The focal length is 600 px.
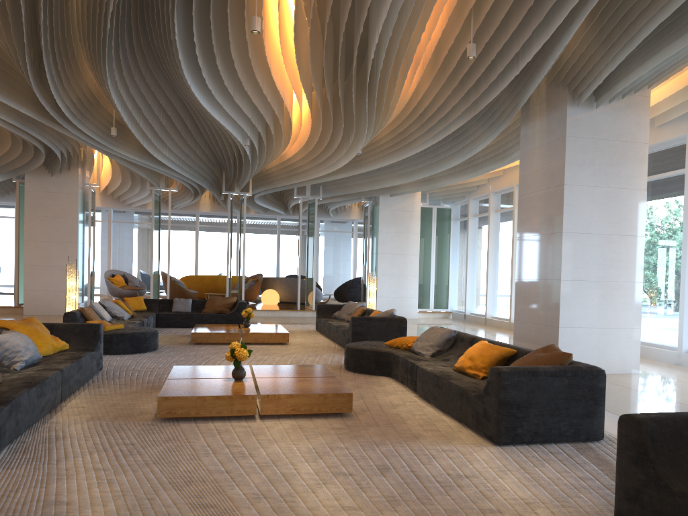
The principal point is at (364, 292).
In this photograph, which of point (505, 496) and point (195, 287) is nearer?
point (505, 496)

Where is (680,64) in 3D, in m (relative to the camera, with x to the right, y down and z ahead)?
(3.77, -2.72, 7.12)

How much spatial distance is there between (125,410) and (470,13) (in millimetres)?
5366

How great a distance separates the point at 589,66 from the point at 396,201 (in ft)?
34.4

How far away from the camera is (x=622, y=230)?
8001 millimetres

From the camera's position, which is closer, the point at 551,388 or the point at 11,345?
the point at 551,388

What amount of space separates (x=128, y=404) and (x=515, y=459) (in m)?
3.47

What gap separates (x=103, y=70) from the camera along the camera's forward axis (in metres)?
7.29

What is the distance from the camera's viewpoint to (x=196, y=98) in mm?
8136

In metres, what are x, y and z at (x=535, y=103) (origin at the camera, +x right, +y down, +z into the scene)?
(2.45, -2.72, 8.56)

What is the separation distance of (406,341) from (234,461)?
3926 mm

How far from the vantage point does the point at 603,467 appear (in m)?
3.96

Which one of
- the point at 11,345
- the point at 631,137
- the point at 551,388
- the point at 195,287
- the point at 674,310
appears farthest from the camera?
the point at 195,287

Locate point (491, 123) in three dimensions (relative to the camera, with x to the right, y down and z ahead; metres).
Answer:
(2.03, -2.71, 9.54)

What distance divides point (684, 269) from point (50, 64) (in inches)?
363

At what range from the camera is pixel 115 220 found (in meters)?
22.6

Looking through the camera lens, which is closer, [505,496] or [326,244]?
[505,496]

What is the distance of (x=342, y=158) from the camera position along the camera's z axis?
40.8ft

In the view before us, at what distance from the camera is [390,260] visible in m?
17.2

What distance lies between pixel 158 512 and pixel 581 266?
6.40 metres

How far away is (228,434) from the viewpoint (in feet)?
14.8

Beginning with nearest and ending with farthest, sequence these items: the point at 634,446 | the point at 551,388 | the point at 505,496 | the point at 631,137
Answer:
the point at 634,446 < the point at 505,496 < the point at 551,388 < the point at 631,137

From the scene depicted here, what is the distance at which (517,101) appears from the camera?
25.8 feet
